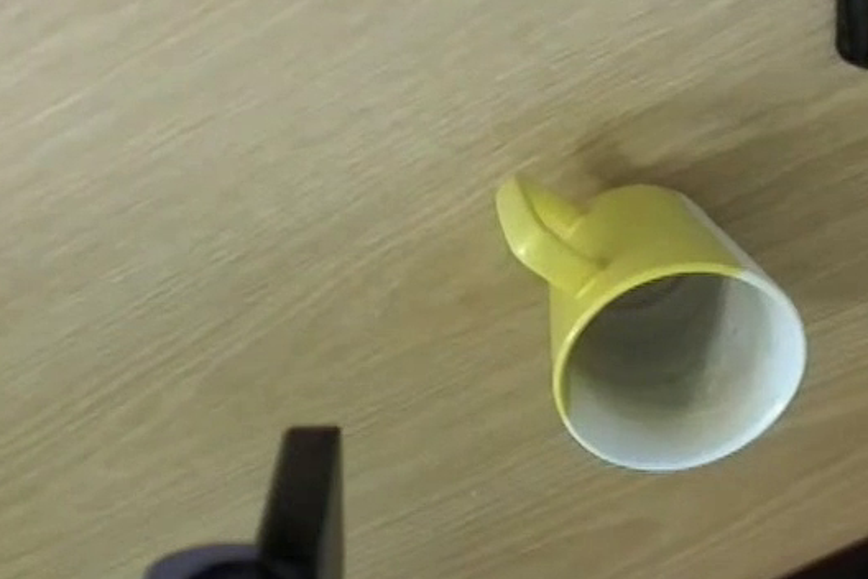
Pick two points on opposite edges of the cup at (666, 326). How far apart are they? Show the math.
True span ≈ 12.2 cm
Edge pixels: (624, 186), (708, 463)
Apparent span = sqrt((708 - 624)^2 + (463 - 186)^2) = 289 px
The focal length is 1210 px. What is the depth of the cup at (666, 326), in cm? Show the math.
Depth = focal length * true span / apparent span = 1210 * 12.2 / 289 = 51.1 cm
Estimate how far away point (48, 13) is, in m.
0.478
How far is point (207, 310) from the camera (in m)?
0.557
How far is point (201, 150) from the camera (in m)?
0.514
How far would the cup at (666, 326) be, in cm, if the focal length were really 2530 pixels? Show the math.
Depth = focal length * true span / apparent span = 2530 * 12.2 / 289 = 106.8 cm
